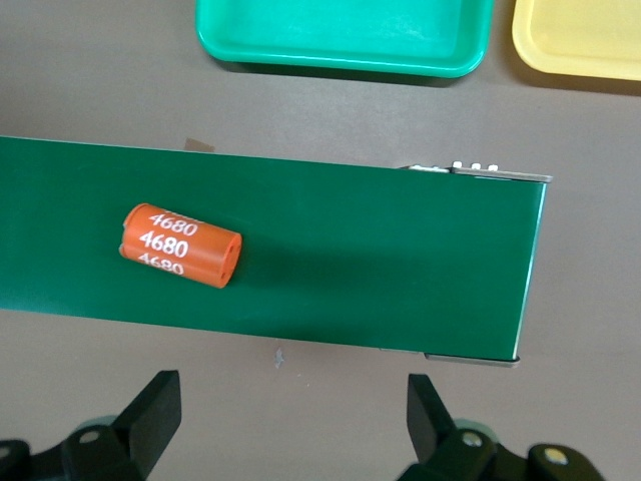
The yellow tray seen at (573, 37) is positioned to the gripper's right.
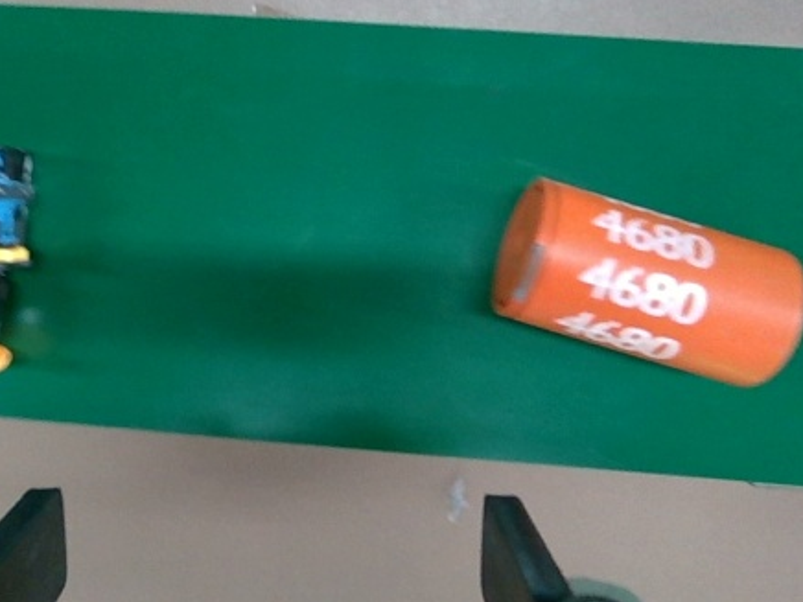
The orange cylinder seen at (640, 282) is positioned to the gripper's right.
